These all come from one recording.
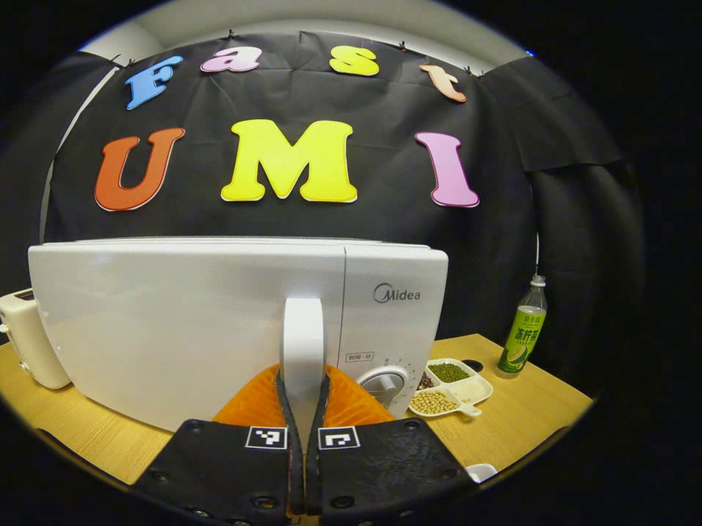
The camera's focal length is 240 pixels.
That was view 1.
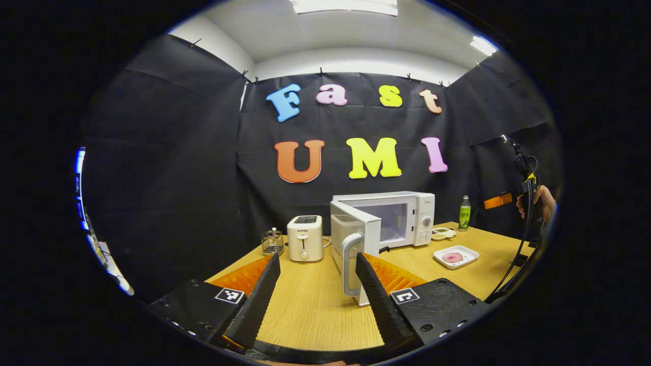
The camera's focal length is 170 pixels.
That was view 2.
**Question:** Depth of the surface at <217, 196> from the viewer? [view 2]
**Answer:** 72.6 centimeters

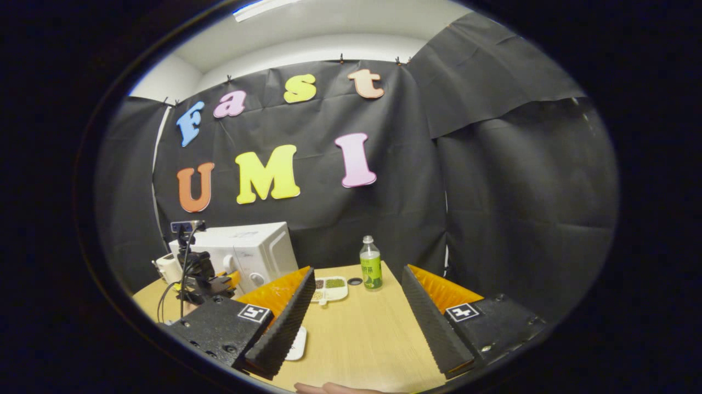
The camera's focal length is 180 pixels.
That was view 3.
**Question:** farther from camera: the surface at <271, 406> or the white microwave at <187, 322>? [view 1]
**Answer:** the white microwave at <187, 322>

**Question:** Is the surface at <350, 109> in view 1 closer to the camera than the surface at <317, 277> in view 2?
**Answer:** nope

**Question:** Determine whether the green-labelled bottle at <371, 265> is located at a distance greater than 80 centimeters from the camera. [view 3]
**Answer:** nope

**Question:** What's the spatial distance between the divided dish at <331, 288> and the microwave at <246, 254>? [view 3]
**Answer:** 30.5 centimeters

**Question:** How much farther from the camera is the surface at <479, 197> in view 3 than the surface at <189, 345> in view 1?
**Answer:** 45.7 centimeters

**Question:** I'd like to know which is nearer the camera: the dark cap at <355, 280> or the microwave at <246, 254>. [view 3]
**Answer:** the microwave

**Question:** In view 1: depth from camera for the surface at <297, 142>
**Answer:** 51.1 centimeters

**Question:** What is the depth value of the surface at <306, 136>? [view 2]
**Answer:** 96.3 centimeters

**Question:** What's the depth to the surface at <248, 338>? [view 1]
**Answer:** 12.0 centimeters

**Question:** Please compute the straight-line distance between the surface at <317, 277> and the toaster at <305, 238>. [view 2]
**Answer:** 14.7 centimeters

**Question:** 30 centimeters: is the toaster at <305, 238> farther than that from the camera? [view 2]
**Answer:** yep

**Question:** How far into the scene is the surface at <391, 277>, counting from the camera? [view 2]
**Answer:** 9.1 centimeters

